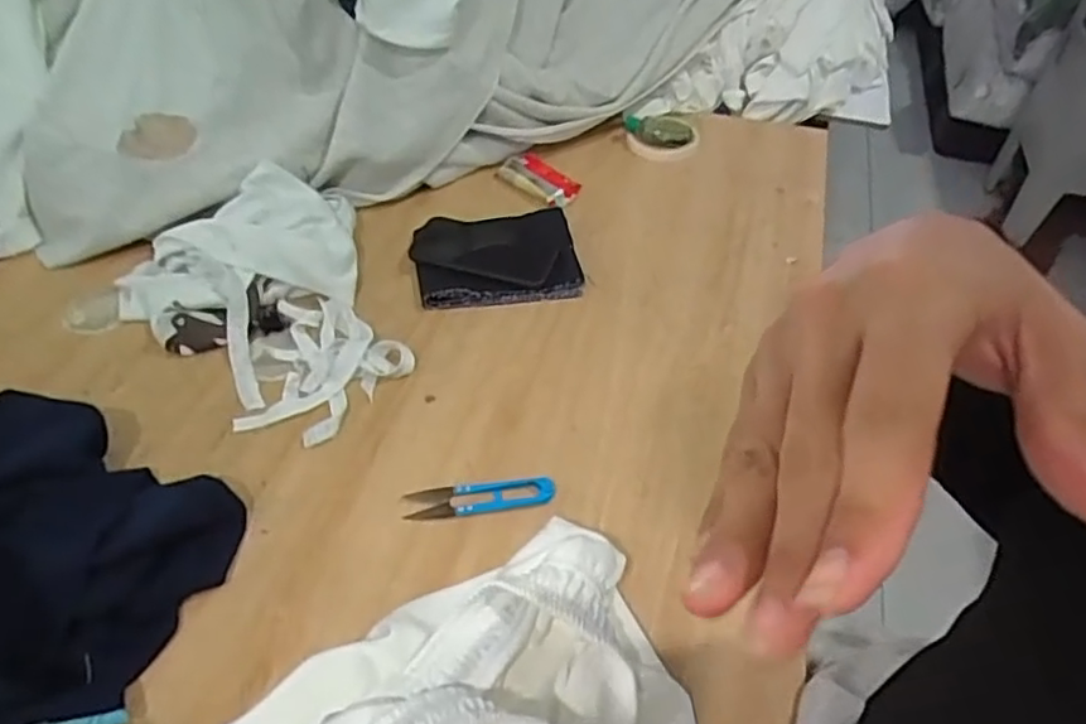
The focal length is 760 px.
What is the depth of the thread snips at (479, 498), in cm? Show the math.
Edges: (404, 500), (555, 484)
Real size ≈ 12.3 cm
Size in the image = √((555 - 404)² + (500 - 484)²) = 152 px
Distance = focal length · real size / size in the image = 760 · 12.3 / 152 = 61.5 cm
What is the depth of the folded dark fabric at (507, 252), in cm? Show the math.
Edges: (414, 265), (576, 252)
Real size ≈ 17.6 cm
Size in the image = √((576 - 414)² + (265 - 252)²) = 163 px
Distance = focal length · real size / size in the image = 760 · 17.6 / 163 = 82.1 cm
